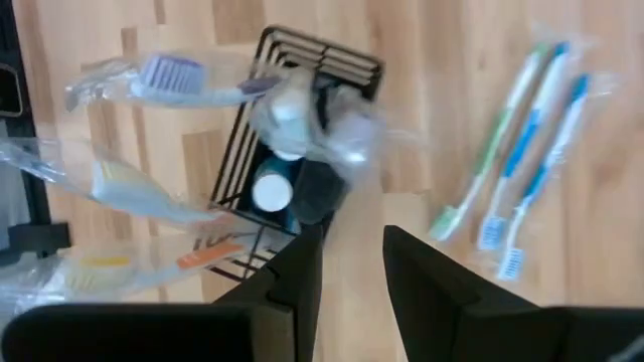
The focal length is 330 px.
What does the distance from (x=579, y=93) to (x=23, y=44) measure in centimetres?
49.6

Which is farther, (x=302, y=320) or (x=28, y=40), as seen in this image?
(x=28, y=40)

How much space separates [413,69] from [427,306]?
0.826 ft

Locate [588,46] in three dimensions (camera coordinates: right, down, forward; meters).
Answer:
(0.223, -0.113, 0.270)

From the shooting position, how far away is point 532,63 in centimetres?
27.0

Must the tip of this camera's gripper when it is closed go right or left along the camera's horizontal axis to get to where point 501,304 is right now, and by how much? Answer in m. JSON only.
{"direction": "right", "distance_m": 0.021}

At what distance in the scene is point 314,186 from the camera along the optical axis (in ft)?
0.66

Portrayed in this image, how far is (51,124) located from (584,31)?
48.2cm

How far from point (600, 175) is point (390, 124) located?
18.5 cm

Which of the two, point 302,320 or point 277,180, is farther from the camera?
point 277,180

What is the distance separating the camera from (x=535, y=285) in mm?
290

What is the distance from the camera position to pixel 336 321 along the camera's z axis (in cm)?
30.5

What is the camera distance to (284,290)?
6.4cm

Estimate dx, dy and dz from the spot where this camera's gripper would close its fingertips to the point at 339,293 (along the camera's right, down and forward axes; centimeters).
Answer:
(0.6, 8.5, 19.3)

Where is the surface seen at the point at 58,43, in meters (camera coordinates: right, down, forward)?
(-0.244, -0.128, 0.300)

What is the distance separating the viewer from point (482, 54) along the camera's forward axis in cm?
27.7

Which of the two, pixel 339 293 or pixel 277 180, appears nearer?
pixel 277 180

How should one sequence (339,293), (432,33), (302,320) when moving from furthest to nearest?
(339,293) → (432,33) → (302,320)

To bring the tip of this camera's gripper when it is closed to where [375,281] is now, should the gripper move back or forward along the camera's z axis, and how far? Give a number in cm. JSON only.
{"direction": "forward", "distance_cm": 19.0}

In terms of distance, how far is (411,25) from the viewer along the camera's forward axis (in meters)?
0.28

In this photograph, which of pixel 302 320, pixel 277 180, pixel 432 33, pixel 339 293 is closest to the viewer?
pixel 302 320

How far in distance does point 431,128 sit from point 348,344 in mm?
213

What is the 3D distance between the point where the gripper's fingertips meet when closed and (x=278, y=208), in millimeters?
95

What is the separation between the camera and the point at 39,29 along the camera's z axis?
300 millimetres

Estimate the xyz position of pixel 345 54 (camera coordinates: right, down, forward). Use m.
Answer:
(0.021, -0.111, 0.283)

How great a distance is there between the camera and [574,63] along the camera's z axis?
0.893 feet

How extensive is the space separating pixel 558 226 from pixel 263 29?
313 mm
